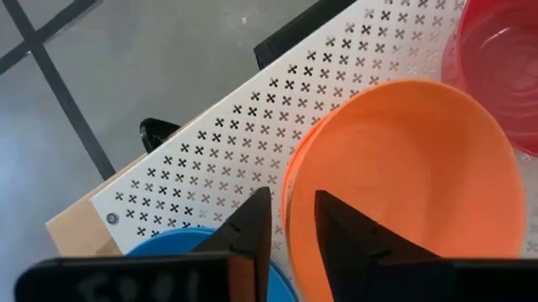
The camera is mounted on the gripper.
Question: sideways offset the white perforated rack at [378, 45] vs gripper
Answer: right by 63 millimeters

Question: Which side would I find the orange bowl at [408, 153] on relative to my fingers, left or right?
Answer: right

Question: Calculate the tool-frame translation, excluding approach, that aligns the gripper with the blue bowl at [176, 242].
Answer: left by 62 millimeters, down by 42 millimeters

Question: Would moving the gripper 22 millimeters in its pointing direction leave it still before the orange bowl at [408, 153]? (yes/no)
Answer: yes

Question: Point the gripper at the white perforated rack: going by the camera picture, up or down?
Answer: up

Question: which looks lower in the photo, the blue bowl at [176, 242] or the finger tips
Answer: the blue bowl at [176, 242]

